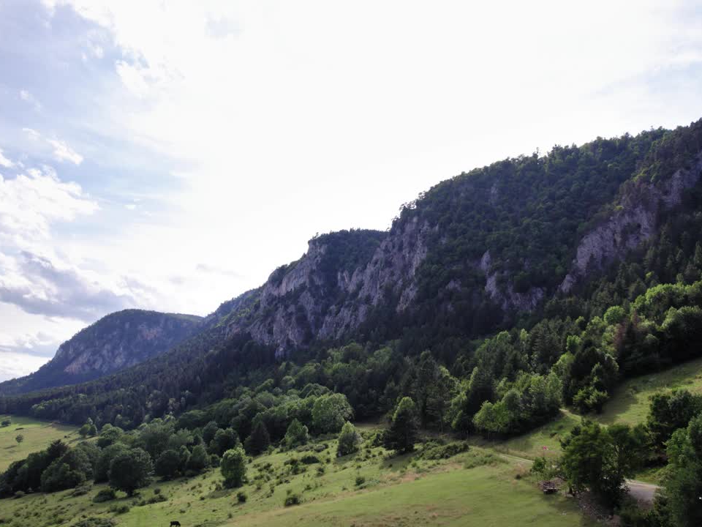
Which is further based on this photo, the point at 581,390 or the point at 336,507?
the point at 581,390

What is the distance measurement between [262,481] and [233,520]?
72.3ft

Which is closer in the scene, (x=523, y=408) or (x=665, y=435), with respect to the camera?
(x=665, y=435)

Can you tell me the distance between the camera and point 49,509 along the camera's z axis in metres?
78.7

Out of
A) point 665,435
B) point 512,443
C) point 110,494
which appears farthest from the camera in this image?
point 110,494

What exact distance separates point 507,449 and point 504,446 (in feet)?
6.71

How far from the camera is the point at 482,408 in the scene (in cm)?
7293

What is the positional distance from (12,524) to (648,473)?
293 ft

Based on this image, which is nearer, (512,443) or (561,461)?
(561,461)

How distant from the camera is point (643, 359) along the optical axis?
228 feet

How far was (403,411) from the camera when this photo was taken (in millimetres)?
74809

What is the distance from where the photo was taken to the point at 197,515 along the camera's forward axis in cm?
5785

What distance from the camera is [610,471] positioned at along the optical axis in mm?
34366

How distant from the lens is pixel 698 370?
62580mm

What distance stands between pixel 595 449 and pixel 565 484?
325 inches

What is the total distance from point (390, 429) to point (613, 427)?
4538cm

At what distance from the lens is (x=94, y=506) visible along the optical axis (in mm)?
76818

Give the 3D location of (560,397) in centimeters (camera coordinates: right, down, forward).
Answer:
(3664, 2334, 7061)

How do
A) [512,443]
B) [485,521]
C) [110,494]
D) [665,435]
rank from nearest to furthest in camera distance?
[485,521] → [665,435] → [512,443] → [110,494]

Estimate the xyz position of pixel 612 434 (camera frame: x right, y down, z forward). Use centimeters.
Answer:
(2372, 1543, 3636)

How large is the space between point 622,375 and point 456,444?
3291 cm

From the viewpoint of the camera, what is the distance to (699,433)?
98.6 ft

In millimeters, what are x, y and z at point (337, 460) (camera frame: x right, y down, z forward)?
(-2198, 36855, 78920)
